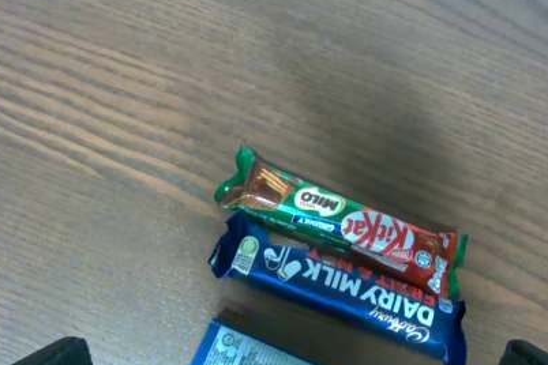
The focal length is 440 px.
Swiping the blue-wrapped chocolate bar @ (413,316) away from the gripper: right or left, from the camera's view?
right
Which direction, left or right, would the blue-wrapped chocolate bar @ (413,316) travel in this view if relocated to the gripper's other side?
left
